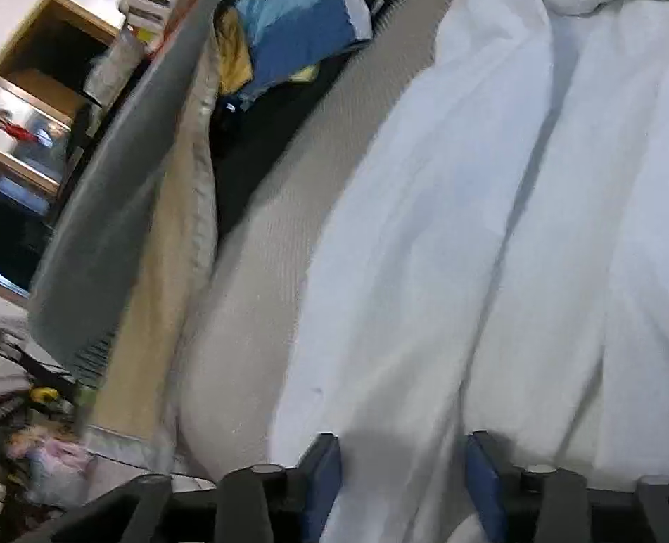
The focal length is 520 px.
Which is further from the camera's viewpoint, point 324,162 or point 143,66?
point 143,66

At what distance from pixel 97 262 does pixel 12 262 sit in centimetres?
330.5

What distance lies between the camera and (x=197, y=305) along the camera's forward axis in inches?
18.61

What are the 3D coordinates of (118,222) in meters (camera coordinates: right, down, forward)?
(-0.250, -0.060, 0.569)

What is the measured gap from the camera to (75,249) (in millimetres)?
554

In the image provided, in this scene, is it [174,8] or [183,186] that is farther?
[174,8]

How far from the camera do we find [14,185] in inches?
123.60

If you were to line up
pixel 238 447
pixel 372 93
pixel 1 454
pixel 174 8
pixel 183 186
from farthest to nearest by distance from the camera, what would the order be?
pixel 1 454
pixel 174 8
pixel 183 186
pixel 372 93
pixel 238 447

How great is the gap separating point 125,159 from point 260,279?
0.932 feet

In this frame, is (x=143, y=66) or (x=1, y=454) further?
(x=1, y=454)

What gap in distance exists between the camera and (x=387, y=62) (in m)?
0.405

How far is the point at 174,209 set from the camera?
20.73 inches

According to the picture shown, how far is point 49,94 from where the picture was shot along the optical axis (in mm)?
3121

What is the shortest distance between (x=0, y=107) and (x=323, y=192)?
3685mm

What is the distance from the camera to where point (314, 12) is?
0.502m

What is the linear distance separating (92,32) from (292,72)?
3525 mm

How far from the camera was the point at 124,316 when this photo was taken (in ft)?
1.858

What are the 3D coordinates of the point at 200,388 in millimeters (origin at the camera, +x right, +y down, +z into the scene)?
(-109, 91, 405)

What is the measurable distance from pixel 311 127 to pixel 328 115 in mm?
23

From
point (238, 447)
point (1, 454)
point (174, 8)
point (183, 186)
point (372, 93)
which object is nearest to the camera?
point (238, 447)

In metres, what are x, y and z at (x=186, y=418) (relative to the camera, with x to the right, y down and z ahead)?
(-0.124, 0.117, 0.407)

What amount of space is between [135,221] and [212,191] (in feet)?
0.434

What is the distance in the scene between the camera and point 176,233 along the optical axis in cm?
51.5
